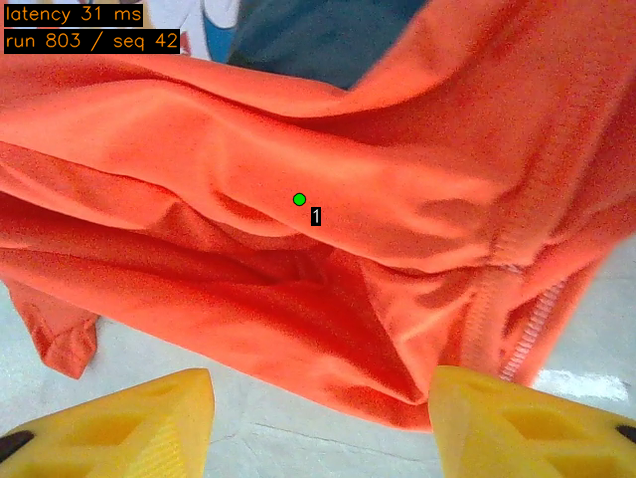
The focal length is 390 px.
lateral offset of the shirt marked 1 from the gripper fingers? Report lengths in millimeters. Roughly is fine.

left: 6

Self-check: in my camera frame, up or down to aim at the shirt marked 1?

up

